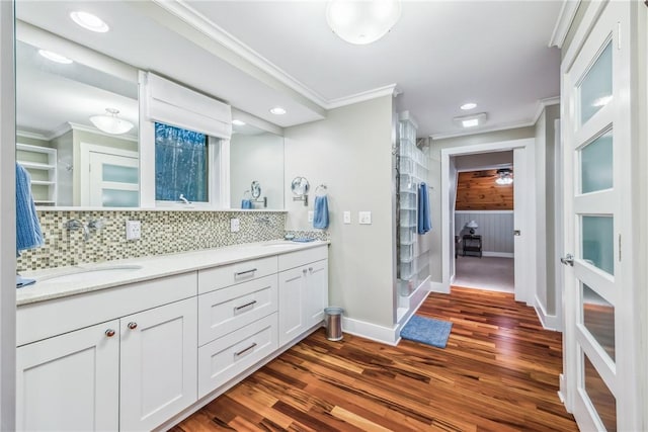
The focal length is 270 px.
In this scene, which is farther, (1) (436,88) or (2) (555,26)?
(1) (436,88)

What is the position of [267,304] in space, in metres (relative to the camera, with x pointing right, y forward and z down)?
(-0.43, 2.02, 0.67)

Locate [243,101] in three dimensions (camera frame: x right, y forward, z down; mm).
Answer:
(-717, 2375, -1019)

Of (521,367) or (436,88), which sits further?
(436,88)

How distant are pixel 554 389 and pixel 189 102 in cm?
332

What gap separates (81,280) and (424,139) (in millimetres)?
4057

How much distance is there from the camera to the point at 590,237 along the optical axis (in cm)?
132

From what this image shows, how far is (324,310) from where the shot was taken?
8.70 feet

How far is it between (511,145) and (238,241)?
3.54 m

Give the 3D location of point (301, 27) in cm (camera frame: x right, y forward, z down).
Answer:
(-14, 163, -115)

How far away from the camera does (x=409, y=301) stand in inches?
116

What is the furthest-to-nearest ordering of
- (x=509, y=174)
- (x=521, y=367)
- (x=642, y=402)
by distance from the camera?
(x=509, y=174) > (x=521, y=367) > (x=642, y=402)

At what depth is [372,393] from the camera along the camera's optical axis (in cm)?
176

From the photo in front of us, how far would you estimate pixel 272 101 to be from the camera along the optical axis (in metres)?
2.36

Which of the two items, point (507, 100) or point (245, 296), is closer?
point (245, 296)

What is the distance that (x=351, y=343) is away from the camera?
2430 millimetres

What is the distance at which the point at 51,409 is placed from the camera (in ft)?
3.36

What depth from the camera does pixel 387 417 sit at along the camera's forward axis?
5.08ft

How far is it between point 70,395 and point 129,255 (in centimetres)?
86

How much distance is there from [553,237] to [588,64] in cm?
214

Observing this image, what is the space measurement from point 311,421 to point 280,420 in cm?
17

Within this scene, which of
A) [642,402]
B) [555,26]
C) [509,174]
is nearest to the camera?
[642,402]

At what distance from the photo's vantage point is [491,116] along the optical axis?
3154 millimetres
